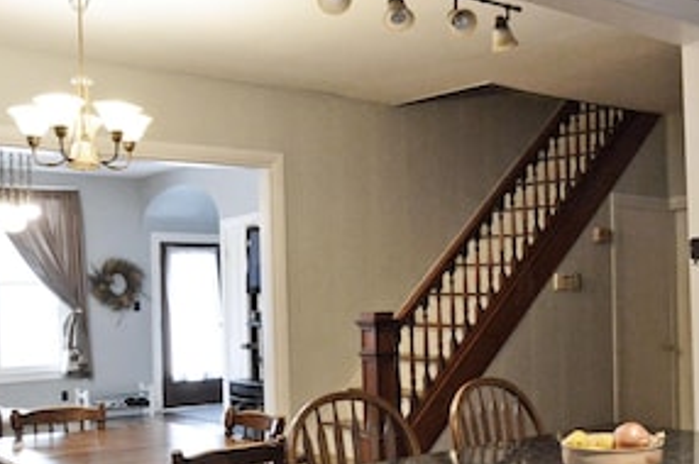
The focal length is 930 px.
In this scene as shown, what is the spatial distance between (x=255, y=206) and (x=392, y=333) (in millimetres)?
4128

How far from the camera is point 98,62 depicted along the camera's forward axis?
5618 millimetres

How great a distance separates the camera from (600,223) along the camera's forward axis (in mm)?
6554

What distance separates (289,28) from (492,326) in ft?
7.33

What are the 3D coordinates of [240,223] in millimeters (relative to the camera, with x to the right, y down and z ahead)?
(-1015, -72, 9243)

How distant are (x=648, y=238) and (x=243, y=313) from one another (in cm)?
429

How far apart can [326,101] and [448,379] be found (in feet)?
6.87

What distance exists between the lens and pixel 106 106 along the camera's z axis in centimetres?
410

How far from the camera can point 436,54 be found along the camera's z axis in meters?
5.26

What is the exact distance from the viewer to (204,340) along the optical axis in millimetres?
11512

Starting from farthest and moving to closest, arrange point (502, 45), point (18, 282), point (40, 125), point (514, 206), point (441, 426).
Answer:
point (18, 282), point (514, 206), point (441, 426), point (40, 125), point (502, 45)

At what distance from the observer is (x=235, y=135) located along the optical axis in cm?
604

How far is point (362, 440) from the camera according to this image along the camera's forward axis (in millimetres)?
3594

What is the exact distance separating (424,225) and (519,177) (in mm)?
792

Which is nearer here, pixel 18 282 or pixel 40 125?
pixel 40 125

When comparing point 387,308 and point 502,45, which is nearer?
point 502,45

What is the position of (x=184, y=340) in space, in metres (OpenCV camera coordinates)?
(-1.90, 1.30, 11.34)

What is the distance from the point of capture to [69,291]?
1070 cm

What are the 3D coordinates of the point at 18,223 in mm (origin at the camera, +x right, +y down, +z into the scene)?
(-2226, -45, 6777)

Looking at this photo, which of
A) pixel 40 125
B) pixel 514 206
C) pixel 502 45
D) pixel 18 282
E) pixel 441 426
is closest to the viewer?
pixel 502 45

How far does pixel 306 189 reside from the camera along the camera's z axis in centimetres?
633

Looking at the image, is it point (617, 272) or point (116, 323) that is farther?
point (116, 323)

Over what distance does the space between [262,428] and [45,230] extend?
703 cm
